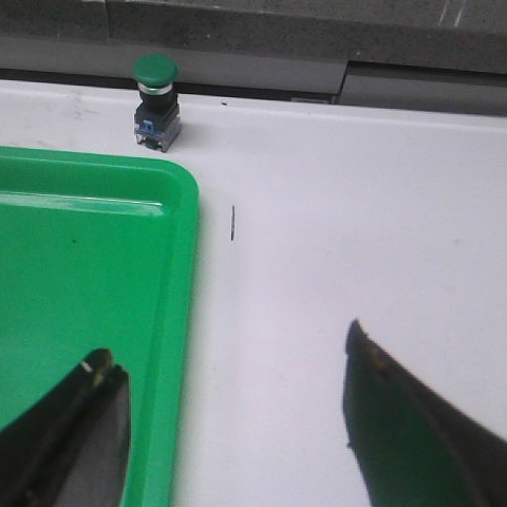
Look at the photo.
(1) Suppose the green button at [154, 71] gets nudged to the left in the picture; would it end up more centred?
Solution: no
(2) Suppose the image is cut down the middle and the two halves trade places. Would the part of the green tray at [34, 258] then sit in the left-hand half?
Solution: no
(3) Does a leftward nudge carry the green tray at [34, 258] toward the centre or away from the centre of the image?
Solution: away from the centre
